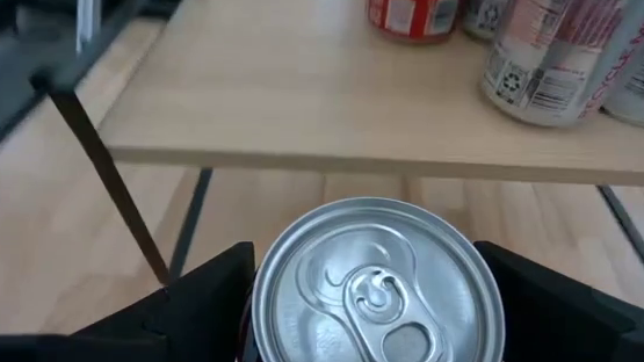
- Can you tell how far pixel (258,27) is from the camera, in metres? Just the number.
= 0.275
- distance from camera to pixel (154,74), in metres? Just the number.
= 0.228
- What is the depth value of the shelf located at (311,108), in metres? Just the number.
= 0.213
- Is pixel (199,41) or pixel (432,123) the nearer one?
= pixel (432,123)
